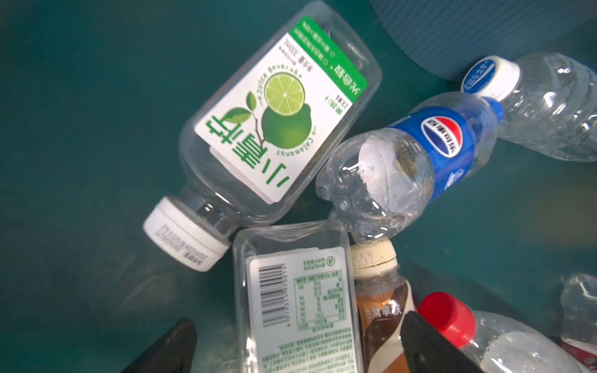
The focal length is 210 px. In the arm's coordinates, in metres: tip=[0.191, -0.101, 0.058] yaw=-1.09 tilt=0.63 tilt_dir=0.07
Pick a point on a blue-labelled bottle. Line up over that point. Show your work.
Blue-labelled bottle: pixel (395, 166)
Where the gripper would land: (285, 312)
Error right in the picture ≈ 0.057 m
Error up in the picture ≈ 0.071 m
Picture right, in the arm's axes = (cos(yaw), sin(yaw)) = (cos(-1.09), sin(-1.09)) = (0.462, -0.887)
Picture up, in the arm's axes = (-sin(yaw), cos(yaw)) = (0.887, 0.462)
Move = error right · picture right + error up · picture up = 0.057 · (0.462, -0.887) + 0.071 · (0.887, 0.462) = (0.089, -0.018) m
Target = tip + move = (0.191, -0.101) + (0.089, -0.018) = (0.280, -0.119) m
Distance to move = √(0.089² + (-0.018)²) = 0.091 m
Lined up to begin with (within 0.02 m)? 0.091 ≥ 0.02, so no
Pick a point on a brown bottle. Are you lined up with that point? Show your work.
Brown bottle: pixel (382, 289)
Where the gripper would land: (285, 312)
Error right in the picture ≈ 0.066 m
Error up in the picture ≈ 0.004 m
Picture right, in the arm's axes = (cos(yaw), sin(yaw)) = (cos(-1.09), sin(-1.09)) = (0.462, -0.887)
Picture up, in the arm's axes = (-sin(yaw), cos(yaw)) = (0.887, 0.462)
Move = error right · picture right + error up · picture up = 0.066 · (0.462, -0.887) + 0.004 · (0.887, 0.462) = (0.034, -0.057) m
Target = tip + move = (0.191, -0.101) + (0.034, -0.057) = (0.225, -0.158) m
Distance to move = √(0.034² + (-0.057)²) = 0.066 m
Lined up (within 0.02 m)? 0.066 ≥ 0.02, so no
